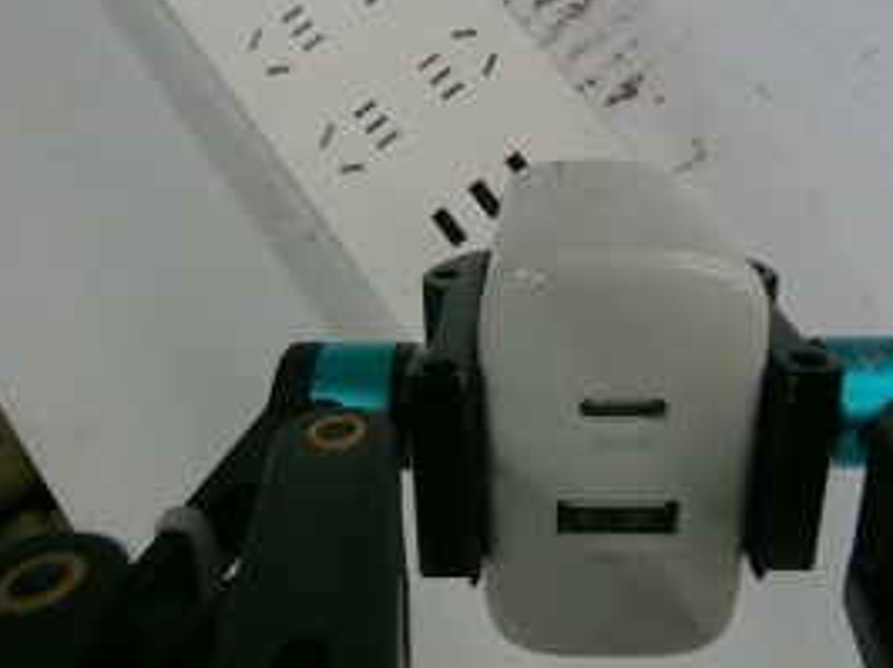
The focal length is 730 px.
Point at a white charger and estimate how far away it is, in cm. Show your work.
Pixel: (622, 330)
Edges: (488, 407), (757, 407)
Span in the image = 757 − 488 = 269 px
Physical span ≈ 2.9 cm
Distance from the camera = focal length × physical span / span in the image = 730 × 2.9 / 269 = 7.9 cm
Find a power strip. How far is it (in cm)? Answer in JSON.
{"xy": [404, 95], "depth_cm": 22.8}
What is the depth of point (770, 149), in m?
0.24
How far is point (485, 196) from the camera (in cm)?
22.0
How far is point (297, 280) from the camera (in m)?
0.25
